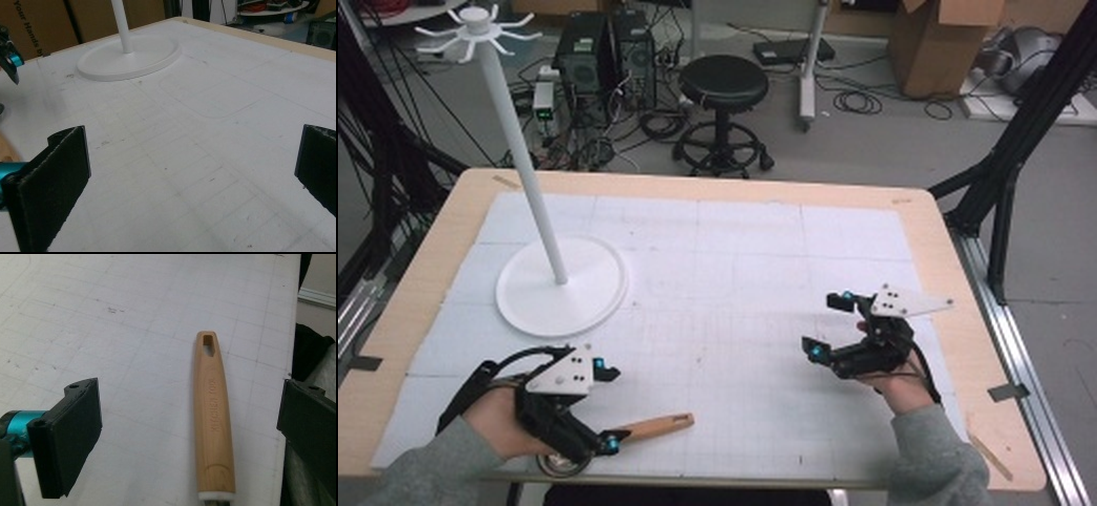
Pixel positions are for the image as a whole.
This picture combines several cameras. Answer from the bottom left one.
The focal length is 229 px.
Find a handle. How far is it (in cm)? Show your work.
Location: (214, 422)
Edges: (194, 419), (229, 417)
Apparent size = √((229 - 194)² + (419 - 417)²) = 35 px
Real size ≈ 2.2 cm
Distance = focal length × real size / apparent size = 229 × 2.2 / 35 = 14.4 cm
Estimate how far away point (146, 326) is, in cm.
20.4
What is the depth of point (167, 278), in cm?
23.5
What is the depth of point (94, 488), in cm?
14.0
